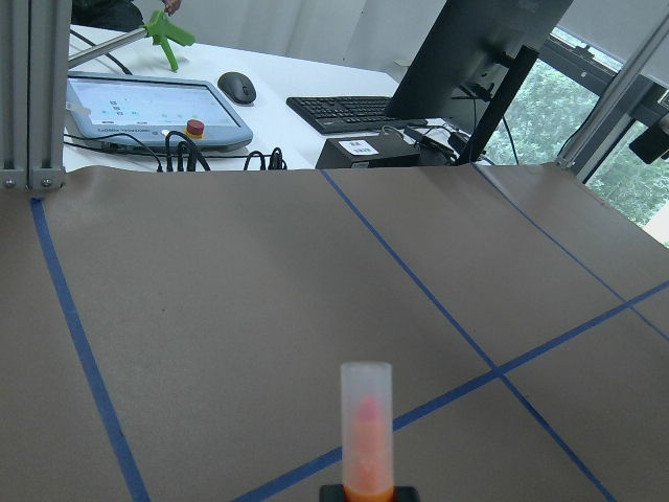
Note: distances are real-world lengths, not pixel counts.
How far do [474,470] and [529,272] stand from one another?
38.9cm

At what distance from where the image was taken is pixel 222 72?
1141mm

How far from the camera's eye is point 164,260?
0.464m

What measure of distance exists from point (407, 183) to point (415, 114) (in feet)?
0.863

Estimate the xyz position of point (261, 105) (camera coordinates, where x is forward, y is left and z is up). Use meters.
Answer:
(1.082, 0.162, 0.330)

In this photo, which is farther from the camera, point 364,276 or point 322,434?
point 364,276

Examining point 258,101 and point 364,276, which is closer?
point 364,276

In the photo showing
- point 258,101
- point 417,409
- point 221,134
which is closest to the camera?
point 417,409

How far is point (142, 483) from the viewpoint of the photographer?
0.306 metres

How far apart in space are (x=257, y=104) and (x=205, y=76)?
13.6 centimetres

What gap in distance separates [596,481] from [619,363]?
0.222 meters

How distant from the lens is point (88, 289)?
15.98 inches

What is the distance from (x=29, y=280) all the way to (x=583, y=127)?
44.86 inches

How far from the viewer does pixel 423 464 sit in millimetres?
394

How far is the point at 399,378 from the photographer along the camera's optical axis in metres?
0.459

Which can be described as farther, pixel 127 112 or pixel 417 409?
pixel 127 112

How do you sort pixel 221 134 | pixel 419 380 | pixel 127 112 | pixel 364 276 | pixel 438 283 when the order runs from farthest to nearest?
pixel 221 134 > pixel 127 112 > pixel 438 283 > pixel 364 276 > pixel 419 380

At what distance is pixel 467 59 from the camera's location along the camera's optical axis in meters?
0.995

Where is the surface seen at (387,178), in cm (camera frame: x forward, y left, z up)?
(79.5, -8.6, 12.2)

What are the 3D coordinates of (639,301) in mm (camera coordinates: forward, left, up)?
(783, -493, -79)

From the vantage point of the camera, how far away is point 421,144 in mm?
1102

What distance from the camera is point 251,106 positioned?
1.058 m

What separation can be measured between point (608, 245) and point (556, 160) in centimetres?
34.2
